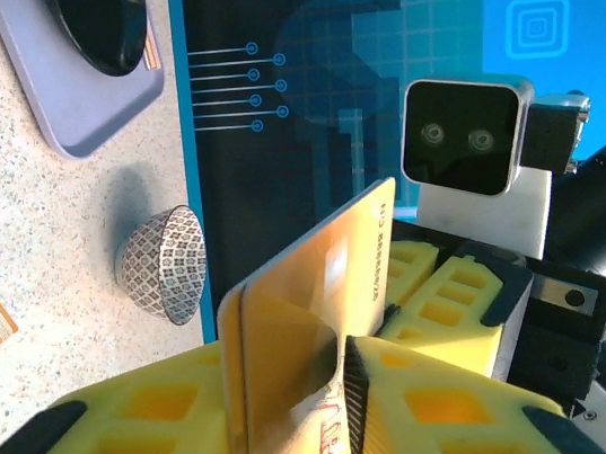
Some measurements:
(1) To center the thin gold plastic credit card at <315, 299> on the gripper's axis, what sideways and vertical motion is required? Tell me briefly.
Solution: That's 0.2 cm right and 2.0 cm up.
